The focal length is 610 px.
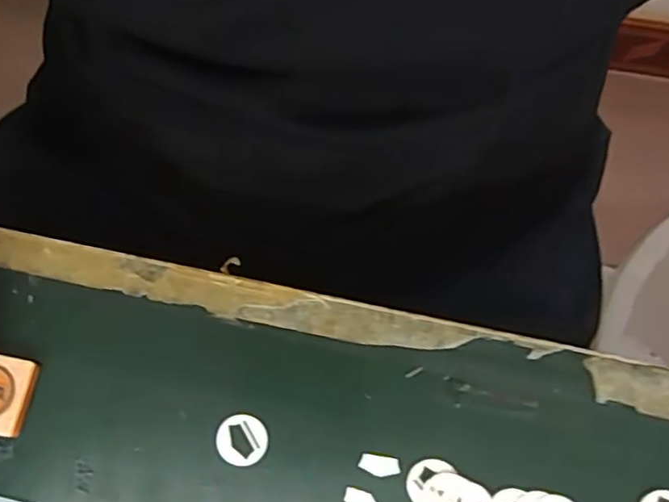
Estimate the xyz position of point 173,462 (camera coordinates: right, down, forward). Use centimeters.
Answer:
(-6.1, 7.9, 22.0)

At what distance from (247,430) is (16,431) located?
0.287ft

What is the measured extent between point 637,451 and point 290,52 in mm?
206

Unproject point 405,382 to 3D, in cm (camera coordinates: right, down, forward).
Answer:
(2.6, 5.0, 23.4)

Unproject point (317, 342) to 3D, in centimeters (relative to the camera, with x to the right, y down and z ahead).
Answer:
(-0.8, 3.6, 23.9)

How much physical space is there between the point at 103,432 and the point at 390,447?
0.108 meters

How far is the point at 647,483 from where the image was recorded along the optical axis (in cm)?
22.5

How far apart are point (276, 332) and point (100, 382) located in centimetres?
7.2

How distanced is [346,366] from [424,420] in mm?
35

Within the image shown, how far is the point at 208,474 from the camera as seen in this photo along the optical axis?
0.720ft

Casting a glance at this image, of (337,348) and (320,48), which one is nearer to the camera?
(337,348)

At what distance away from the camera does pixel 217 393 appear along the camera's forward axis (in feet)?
0.757

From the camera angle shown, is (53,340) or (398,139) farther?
(398,139)

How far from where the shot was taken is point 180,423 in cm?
22.6

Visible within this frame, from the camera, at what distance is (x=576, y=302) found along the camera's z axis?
436 mm

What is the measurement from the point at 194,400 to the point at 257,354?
30 mm

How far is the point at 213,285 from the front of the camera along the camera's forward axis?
0.246m

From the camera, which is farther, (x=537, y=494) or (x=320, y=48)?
(x=320, y=48)

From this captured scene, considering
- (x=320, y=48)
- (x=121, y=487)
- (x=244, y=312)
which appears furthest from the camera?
(x=320, y=48)

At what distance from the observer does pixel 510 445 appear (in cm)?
22.8

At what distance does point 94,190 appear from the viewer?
14.84 inches

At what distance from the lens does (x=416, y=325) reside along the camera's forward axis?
0.794 ft

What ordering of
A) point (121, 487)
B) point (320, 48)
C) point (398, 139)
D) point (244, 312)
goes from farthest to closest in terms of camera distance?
point (398, 139) > point (320, 48) > point (244, 312) > point (121, 487)
